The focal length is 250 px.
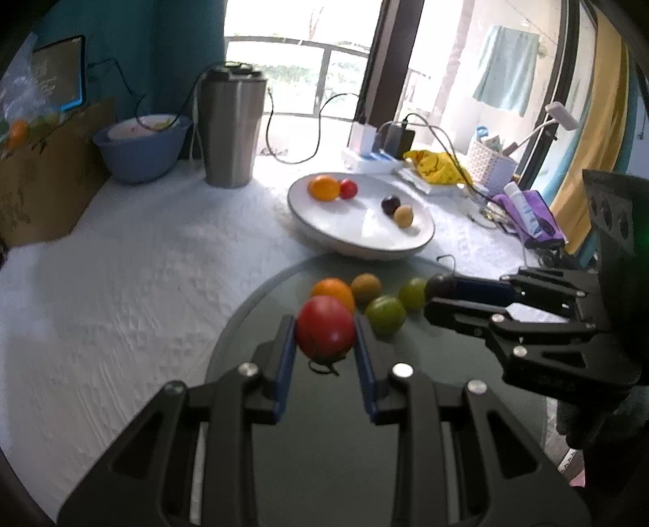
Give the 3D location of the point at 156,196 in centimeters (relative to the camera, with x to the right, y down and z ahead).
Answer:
(-22.5, -8.9, 27.4)

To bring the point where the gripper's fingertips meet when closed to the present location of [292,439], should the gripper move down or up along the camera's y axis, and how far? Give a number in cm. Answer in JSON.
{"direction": "down", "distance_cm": 7.3}

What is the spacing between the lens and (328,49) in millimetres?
1350

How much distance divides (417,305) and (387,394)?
144mm

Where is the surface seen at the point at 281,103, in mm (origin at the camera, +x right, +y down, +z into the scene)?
(-316, -1214, 1610)

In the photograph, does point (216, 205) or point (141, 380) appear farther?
point (216, 205)

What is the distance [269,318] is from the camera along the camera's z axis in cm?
18.5

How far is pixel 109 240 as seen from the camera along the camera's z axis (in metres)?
0.200

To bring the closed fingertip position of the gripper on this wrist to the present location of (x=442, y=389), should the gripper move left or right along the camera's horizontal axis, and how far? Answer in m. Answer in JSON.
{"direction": "right", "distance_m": 0.042}

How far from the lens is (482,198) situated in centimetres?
43.6

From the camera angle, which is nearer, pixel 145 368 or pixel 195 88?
pixel 145 368

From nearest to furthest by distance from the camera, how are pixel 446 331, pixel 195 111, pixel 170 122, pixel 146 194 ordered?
pixel 446 331 → pixel 195 111 → pixel 146 194 → pixel 170 122

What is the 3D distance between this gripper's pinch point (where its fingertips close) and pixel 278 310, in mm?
70

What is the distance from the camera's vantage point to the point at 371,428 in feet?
0.439

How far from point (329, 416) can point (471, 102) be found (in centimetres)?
249.4

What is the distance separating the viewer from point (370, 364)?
0.083 meters

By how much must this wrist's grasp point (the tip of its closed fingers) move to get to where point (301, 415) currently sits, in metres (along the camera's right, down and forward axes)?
(-0.013, 0.062, 0.005)

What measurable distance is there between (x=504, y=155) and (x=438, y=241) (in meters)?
0.375

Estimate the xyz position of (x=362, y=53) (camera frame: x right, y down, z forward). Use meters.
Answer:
(0.314, -1.627, 1.411)

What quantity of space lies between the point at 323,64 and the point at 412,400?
2063mm

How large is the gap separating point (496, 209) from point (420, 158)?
0.187 m

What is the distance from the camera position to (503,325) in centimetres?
9.8

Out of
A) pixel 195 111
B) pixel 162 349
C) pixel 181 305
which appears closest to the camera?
pixel 162 349

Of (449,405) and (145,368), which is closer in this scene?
(449,405)

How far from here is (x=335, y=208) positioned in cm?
30.9

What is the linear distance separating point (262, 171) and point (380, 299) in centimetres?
29.0

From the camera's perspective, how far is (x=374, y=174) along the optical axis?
17.19 inches
